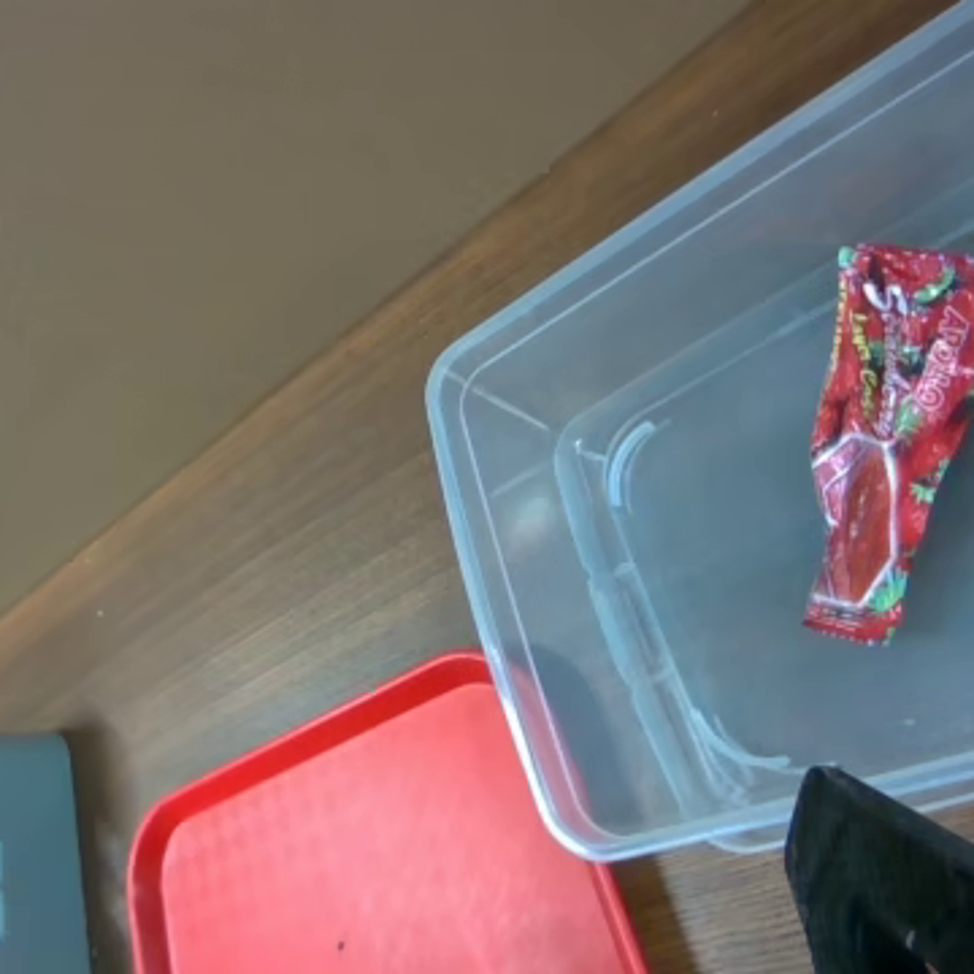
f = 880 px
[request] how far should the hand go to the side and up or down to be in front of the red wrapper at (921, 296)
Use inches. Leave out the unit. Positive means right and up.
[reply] [7, 0]
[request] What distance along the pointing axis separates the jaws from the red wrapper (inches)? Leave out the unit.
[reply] 9
